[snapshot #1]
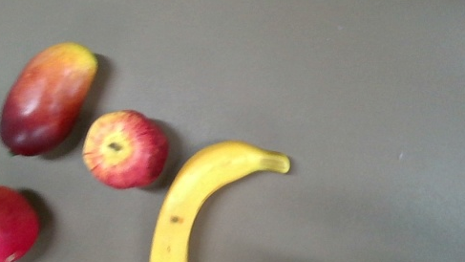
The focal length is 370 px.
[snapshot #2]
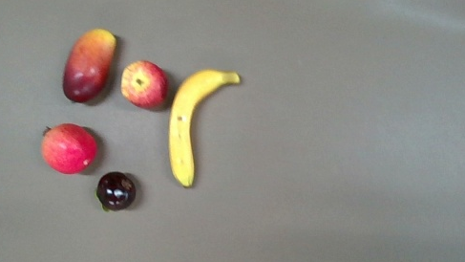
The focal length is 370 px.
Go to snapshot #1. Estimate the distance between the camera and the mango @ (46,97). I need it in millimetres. 331 millimeters
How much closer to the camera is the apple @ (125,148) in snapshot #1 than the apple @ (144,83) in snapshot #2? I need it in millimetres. 234 millimeters
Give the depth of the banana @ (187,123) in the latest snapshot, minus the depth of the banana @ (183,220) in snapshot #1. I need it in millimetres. 242 millimeters
